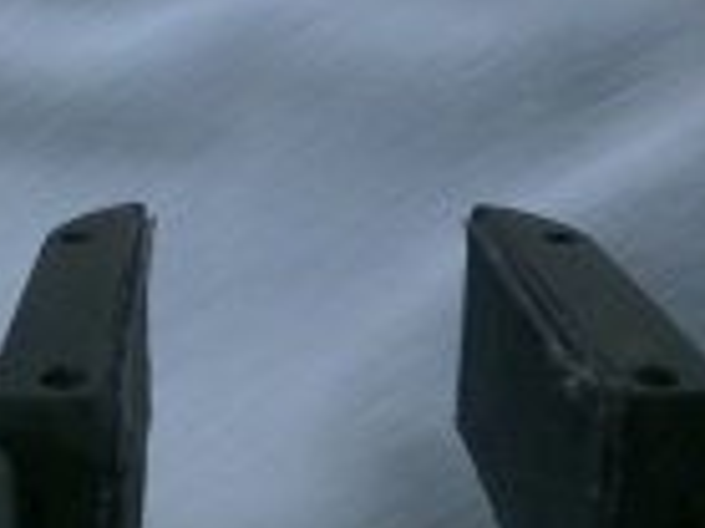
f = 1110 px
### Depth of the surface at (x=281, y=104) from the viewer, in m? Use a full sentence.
The distance from the camera to the surface at (x=281, y=104) is 0.224 meters.

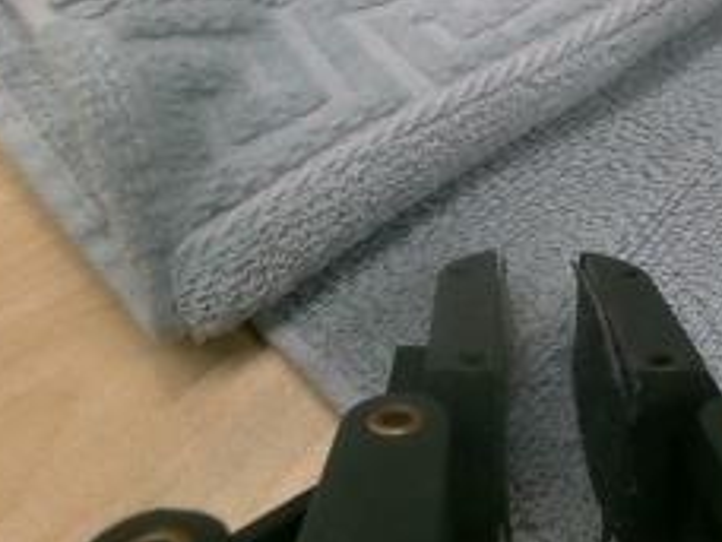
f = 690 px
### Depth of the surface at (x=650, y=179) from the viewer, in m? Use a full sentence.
The distance from the camera to the surface at (x=650, y=179) is 0.133 meters.

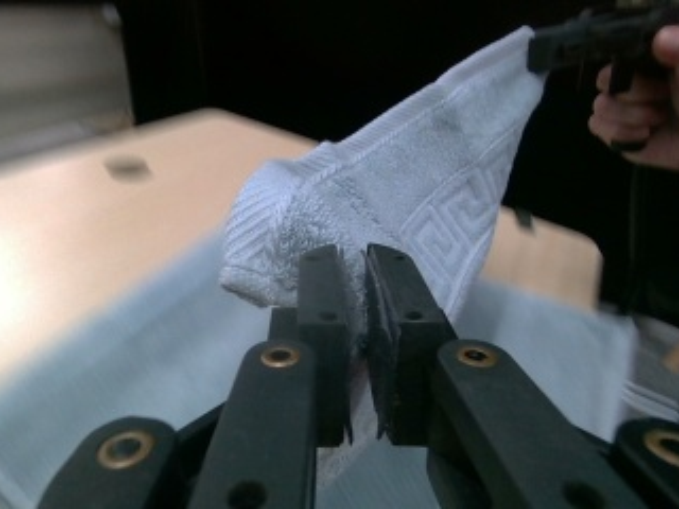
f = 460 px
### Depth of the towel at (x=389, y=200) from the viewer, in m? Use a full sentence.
The distance from the camera to the towel at (x=389, y=200) is 0.164 meters.

